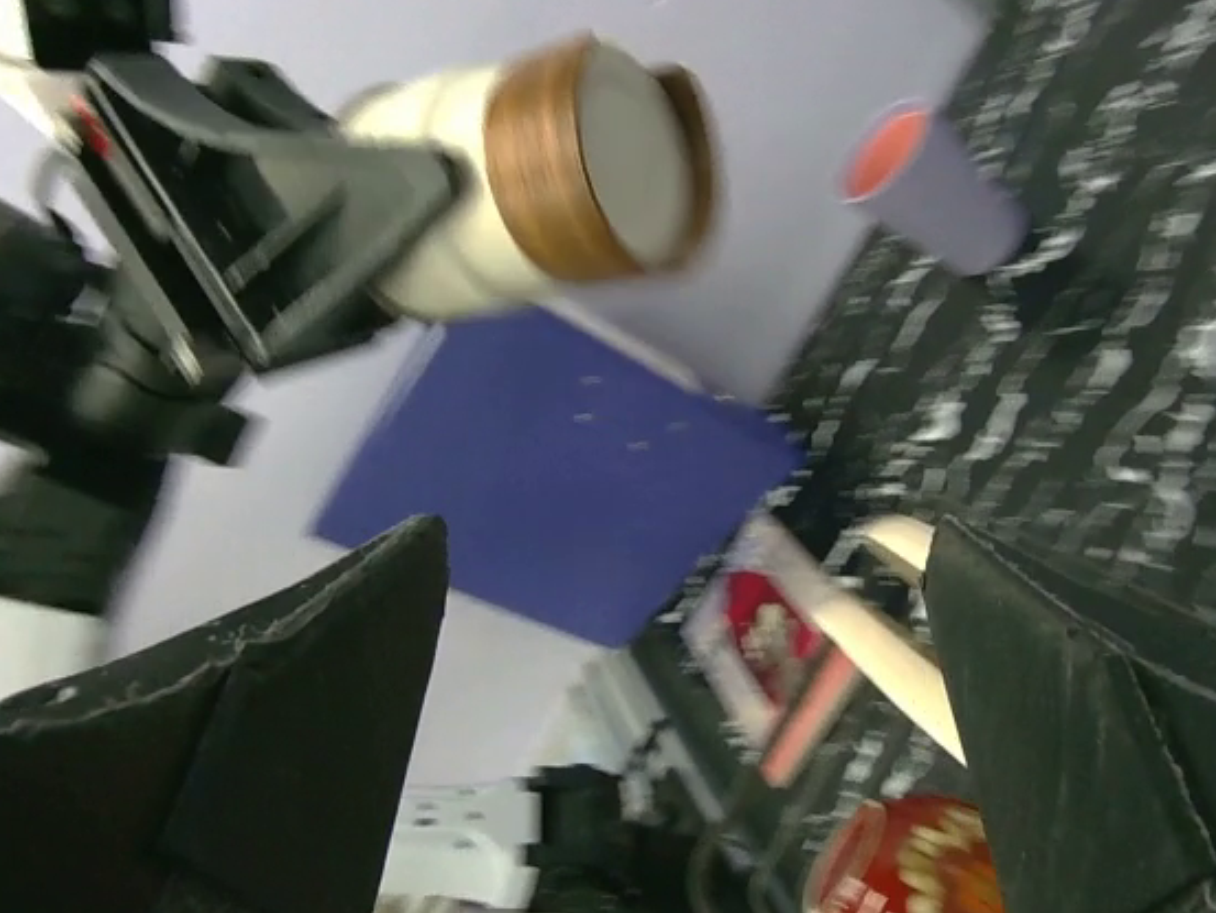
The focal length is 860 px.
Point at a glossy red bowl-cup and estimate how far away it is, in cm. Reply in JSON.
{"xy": [902, 872], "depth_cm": 35.4}
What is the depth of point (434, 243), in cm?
24.2
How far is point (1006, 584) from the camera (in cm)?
10.9
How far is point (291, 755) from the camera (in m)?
0.091
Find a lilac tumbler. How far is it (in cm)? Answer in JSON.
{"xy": [911, 170], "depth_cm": 59.0}
